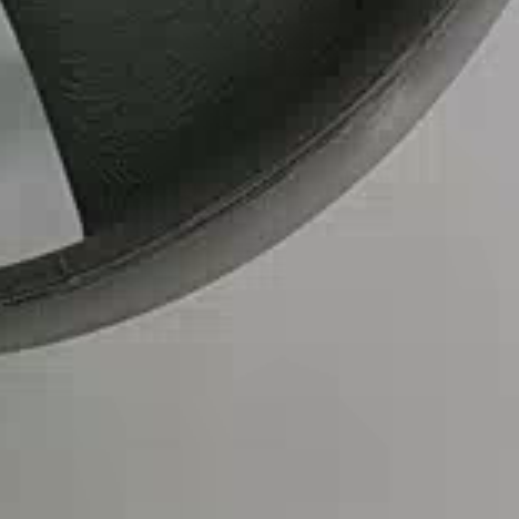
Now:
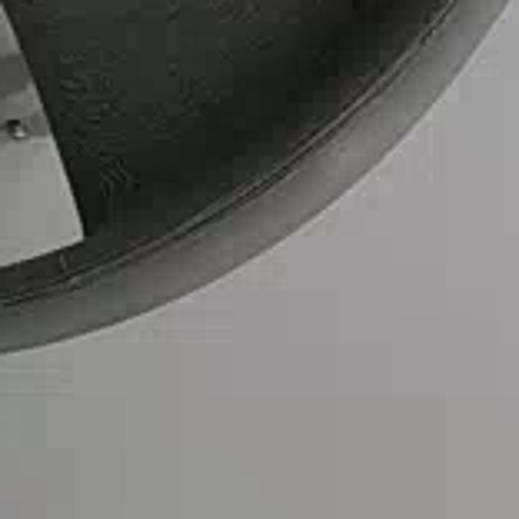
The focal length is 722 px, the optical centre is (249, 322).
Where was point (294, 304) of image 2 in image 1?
[450, 223]
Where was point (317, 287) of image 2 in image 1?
[469, 206]
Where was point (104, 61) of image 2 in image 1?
moved
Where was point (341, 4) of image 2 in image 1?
moved
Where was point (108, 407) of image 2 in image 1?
[297, 336]
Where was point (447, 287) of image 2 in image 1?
out of view
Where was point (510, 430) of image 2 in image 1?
out of view
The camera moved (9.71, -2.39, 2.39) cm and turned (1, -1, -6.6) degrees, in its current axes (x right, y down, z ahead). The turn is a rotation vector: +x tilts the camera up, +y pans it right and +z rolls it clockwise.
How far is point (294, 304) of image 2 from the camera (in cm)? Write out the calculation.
Match in image 1: (450, 223)
Lens distortion: small
With the camera's turn undone = (450, 223) rotated by (-1, 1, 6.6) degrees = (473, 260)
Parallax in x = 473 - 294 = 179 px
Pixels from centre = 473 - 249 = 224 px
Depth = (focal length * move right - pixels from centre * move ahead) / parallax = (722 * 9.71 - 224 * 2.39) / 179 = (7010.62 - 535.36) / 179 = 6475.26 / 179 = 36.2 cm
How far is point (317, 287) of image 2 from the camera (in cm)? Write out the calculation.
Match in image 1: (469, 206)
Lens distortion: small
With the camera's turn undone = (469, 206) rotated by (-1, 1, 6.6) degrees = (494, 245)
Parallax in x = 494 - 317 = 177 px
Pixels from centre = 494 - 249 = 245 px
Depth = (focal length * move right - pixels from centre * move ahead) / parallax = (722 * 9.71 - 245 * 2.39) / 177 = (7010.62 - 585.55) / 177 = 6425.07 / 177 = 36.3 cm
